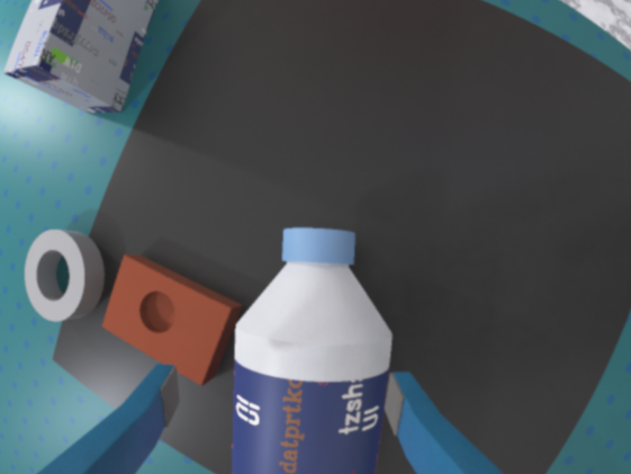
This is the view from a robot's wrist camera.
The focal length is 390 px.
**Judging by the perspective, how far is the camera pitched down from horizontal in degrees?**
81 deg

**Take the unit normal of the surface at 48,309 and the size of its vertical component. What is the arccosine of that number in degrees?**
0 deg

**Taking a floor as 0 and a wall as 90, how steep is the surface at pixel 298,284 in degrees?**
39 deg

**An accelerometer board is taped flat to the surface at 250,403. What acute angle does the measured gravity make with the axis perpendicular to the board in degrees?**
35 deg

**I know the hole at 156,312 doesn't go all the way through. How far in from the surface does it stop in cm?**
0.7 cm

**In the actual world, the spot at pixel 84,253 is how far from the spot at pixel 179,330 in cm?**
7.8 cm

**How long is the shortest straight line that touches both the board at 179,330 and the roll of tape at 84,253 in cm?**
1.9 cm

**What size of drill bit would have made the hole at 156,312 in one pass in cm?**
2.3 cm

